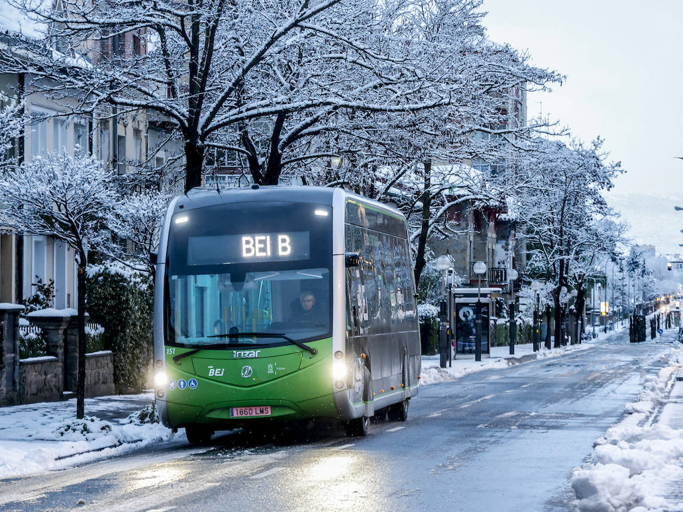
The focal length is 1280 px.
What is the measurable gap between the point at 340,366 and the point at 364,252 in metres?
2.59

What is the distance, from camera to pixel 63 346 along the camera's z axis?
26605 millimetres

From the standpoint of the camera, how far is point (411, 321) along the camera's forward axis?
2367cm

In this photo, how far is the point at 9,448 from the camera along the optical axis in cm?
1625

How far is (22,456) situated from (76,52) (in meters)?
12.7

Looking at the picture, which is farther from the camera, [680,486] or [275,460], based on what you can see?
[275,460]

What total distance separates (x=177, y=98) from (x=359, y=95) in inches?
154

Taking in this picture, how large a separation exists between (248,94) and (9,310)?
6099 mm

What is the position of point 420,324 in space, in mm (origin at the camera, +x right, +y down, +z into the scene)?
(4035, 3499, 65193)

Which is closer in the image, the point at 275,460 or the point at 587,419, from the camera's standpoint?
the point at 275,460

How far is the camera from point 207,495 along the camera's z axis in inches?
459

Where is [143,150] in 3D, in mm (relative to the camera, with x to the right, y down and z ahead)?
(-6835, -3635, 44052)

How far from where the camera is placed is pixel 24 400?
966 inches

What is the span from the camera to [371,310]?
19.3 m

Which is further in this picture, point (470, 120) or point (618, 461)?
point (470, 120)

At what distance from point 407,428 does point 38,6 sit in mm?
8871

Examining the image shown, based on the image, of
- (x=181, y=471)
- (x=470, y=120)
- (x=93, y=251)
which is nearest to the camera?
(x=181, y=471)

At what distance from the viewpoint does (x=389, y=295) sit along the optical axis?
2100cm

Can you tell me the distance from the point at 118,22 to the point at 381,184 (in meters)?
20.7

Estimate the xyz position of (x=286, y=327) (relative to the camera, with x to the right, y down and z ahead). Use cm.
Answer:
(-74, 96, 1725)

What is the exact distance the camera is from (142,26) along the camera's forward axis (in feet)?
69.7

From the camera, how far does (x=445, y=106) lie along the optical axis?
24.3 meters

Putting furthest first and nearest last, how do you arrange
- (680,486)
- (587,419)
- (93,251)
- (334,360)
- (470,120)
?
1. (93,251)
2. (470,120)
3. (587,419)
4. (334,360)
5. (680,486)
